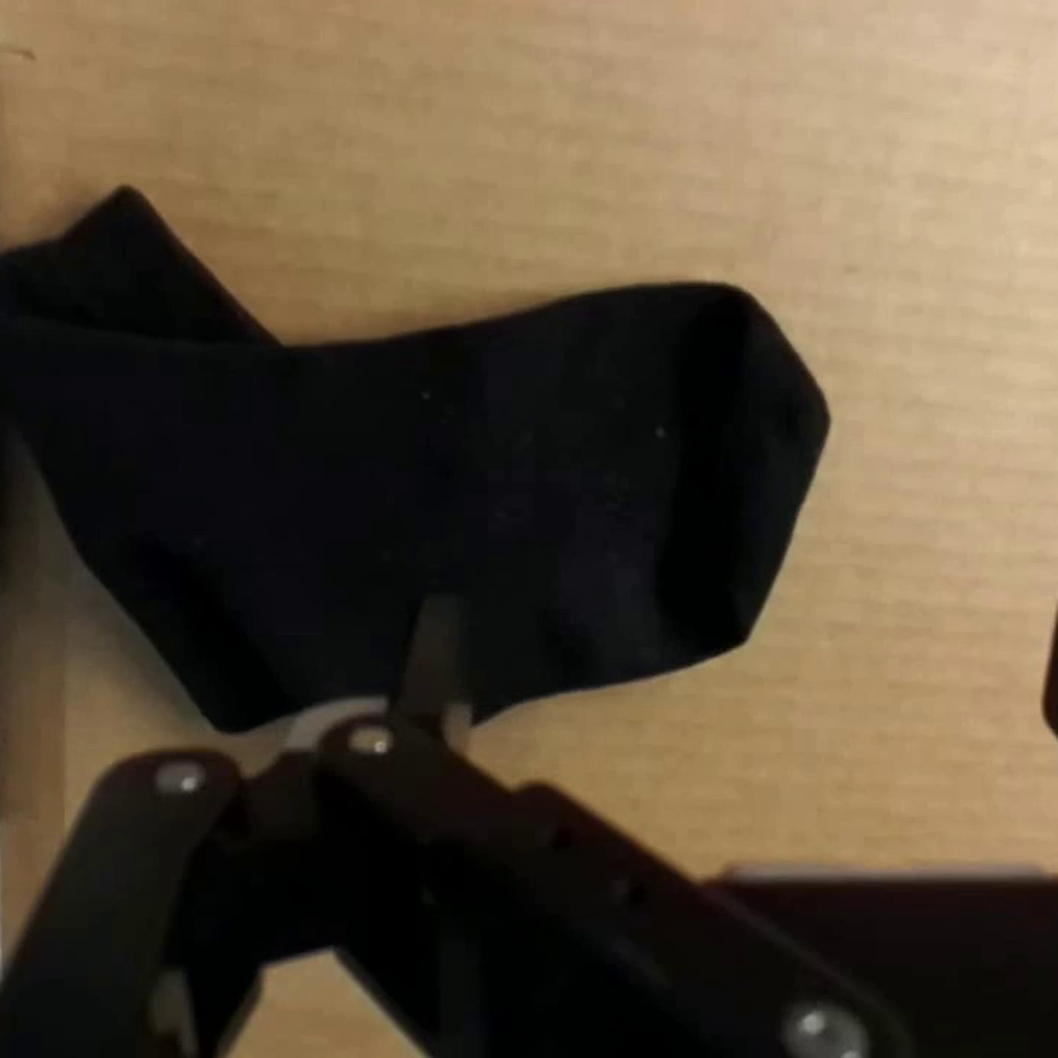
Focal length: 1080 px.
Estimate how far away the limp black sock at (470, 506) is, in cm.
20.7
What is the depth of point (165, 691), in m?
0.222
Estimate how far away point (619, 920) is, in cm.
8.3
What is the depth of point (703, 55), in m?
0.205
